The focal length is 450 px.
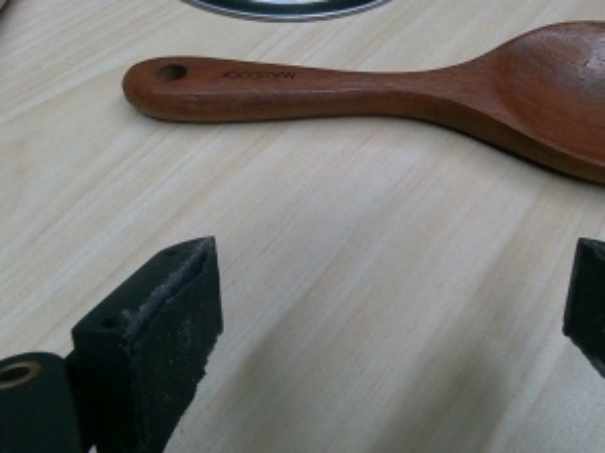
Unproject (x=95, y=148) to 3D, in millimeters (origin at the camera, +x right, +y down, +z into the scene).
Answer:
(-68, -26, 158)

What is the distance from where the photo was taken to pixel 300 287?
128 millimetres

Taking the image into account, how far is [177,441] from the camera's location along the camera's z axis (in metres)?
0.11

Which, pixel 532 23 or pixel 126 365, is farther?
pixel 532 23

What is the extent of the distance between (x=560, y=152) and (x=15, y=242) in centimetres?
16.9

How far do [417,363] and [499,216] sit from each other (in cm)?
5.6

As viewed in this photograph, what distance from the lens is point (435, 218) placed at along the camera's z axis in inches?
5.40

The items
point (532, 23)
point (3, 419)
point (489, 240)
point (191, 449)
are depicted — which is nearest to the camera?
point (3, 419)

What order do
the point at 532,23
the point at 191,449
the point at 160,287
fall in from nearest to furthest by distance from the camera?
the point at 160,287 < the point at 191,449 < the point at 532,23

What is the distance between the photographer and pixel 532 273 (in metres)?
0.13

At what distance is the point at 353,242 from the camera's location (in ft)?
0.44

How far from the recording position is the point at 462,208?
0.14 metres

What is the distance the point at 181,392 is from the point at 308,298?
53mm

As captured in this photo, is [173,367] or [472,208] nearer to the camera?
[173,367]

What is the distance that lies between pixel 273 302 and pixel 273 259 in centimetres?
1.3

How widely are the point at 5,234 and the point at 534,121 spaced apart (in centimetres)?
16.8

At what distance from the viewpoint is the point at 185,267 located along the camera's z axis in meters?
0.08

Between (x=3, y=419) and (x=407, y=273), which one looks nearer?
(x=3, y=419)

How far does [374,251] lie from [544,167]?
6.9 centimetres

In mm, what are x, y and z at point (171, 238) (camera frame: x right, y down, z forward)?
(-39, 4, 138)

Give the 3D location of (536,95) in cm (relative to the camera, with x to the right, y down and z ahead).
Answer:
(8.0, -4.5, 14.5)

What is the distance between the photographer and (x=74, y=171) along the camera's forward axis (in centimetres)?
15.3

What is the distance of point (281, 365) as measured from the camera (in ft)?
0.39
